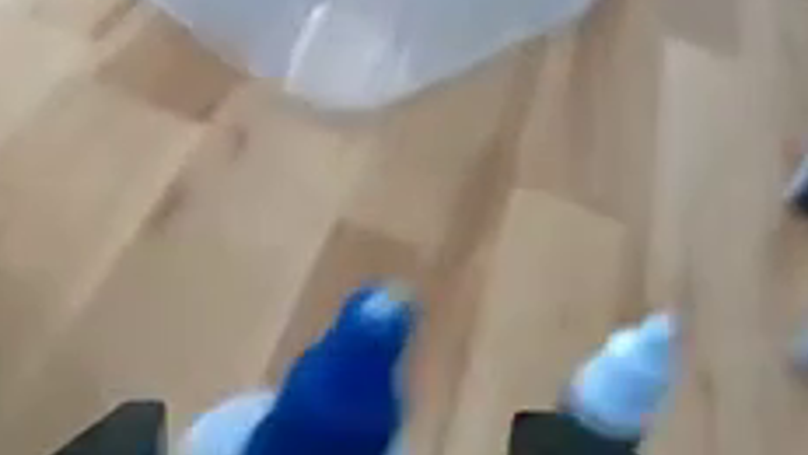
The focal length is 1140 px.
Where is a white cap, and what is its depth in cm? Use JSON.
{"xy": [617, 386], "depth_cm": 23.5}
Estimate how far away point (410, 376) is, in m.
0.276
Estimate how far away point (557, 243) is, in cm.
33.1
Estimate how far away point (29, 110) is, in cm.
32.2
